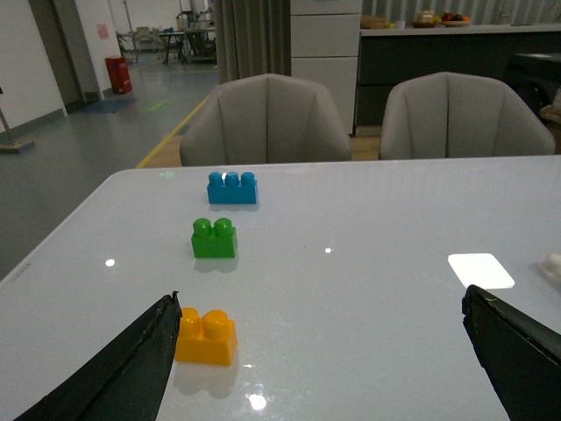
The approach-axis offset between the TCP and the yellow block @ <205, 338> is 18 cm.
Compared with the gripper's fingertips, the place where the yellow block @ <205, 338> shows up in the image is lower.
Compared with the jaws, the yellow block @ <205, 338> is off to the left.
